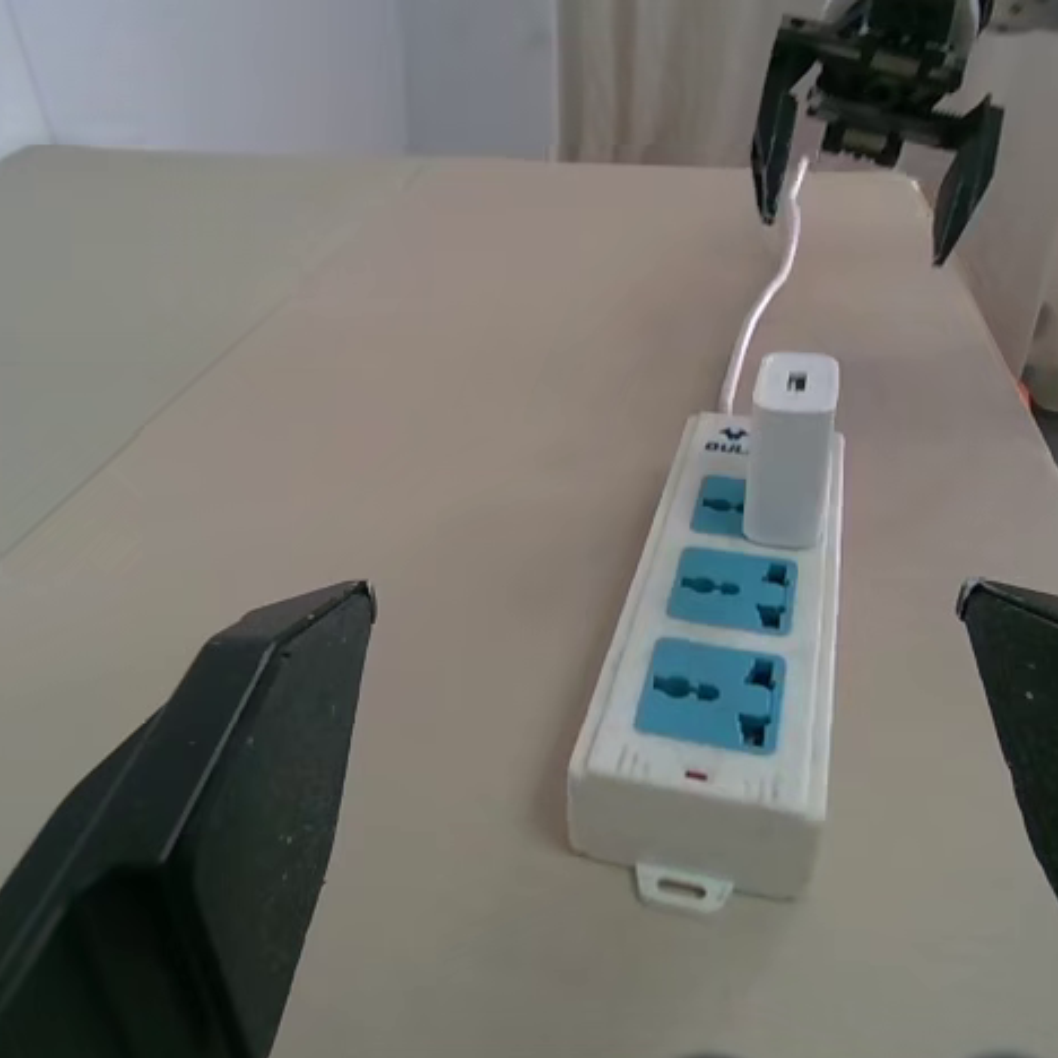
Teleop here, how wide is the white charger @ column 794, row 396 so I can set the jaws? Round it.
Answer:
2 cm
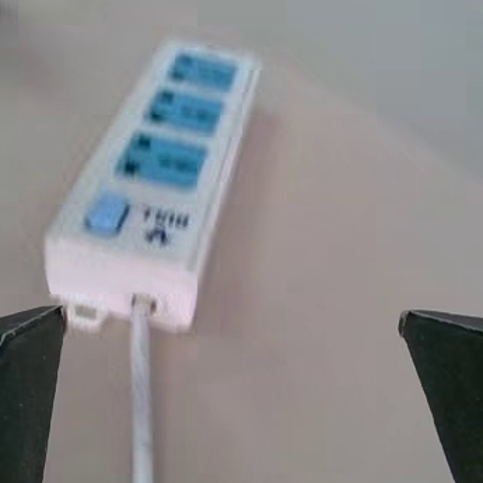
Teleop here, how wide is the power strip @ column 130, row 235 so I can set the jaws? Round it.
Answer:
6 cm
